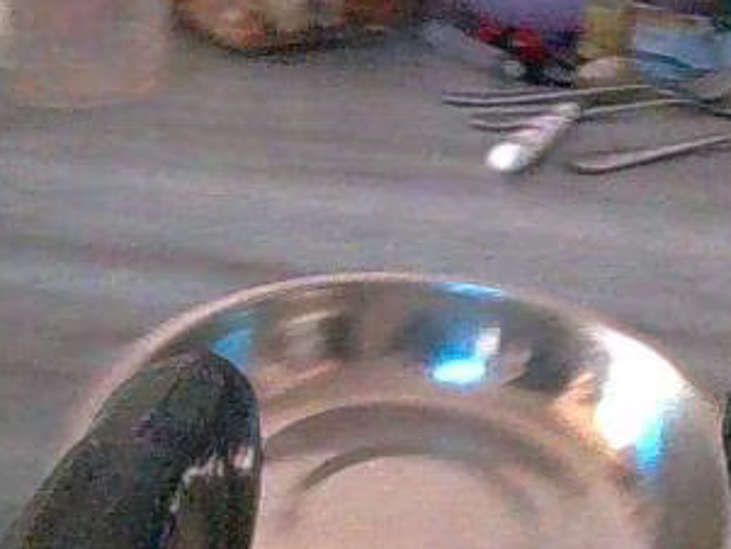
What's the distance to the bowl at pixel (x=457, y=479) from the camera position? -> 220 mm
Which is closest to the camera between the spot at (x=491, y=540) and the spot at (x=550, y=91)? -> the spot at (x=491, y=540)
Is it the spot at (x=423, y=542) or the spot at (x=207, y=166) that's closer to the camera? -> the spot at (x=423, y=542)
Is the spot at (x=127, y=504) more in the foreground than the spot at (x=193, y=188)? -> yep
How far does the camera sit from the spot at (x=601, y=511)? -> 211 mm
